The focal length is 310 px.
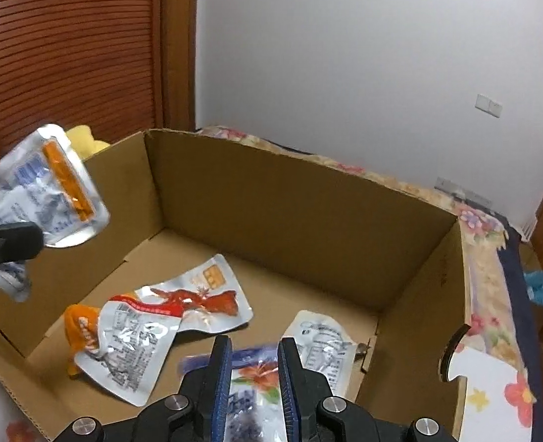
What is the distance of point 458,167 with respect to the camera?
5.421 ft

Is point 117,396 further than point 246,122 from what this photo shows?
No

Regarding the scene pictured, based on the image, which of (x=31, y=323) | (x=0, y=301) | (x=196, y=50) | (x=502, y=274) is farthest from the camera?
(x=196, y=50)

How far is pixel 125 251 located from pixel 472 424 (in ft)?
1.255

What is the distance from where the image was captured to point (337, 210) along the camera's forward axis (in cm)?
24.4

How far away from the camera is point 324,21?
5.064 ft

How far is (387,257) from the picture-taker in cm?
24.1

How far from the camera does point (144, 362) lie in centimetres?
19.2

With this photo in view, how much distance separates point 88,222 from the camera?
0.463 ft

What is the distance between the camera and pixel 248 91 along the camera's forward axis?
2000 millimetres

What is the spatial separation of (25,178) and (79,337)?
0.482ft

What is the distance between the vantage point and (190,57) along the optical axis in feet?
6.277

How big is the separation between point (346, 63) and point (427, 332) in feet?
6.051

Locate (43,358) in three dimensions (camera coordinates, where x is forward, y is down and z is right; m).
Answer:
(0.194, 0.114, -0.202)

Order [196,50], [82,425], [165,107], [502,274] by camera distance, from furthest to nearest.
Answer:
[196,50], [165,107], [502,274], [82,425]

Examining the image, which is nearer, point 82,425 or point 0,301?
point 82,425

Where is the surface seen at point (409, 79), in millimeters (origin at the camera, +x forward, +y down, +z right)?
(1530, -855, 809)

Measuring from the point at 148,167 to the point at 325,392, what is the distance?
11.52 inches

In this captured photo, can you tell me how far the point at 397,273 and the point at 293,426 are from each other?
0.665ft

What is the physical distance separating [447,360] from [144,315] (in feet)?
0.700

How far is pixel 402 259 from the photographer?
0.235 meters

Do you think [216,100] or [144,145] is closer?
[144,145]

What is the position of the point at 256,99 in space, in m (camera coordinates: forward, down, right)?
(2.008, -0.851, -0.093)
